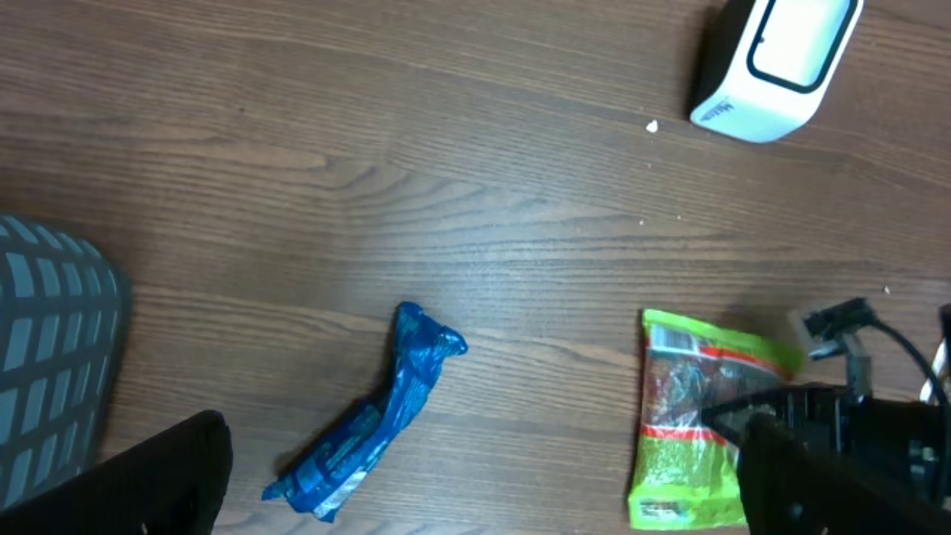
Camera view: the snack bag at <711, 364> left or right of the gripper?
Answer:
Right.
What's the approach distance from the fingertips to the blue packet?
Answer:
Approx. 17 centimetres.
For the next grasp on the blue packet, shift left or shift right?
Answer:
Left.
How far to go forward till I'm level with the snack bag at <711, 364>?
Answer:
Approx. 28 centimetres.
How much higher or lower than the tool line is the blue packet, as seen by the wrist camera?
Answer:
Down: 22 centimetres.
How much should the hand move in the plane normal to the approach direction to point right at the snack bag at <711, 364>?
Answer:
Right: 21 centimetres / down: 20 centimetres.
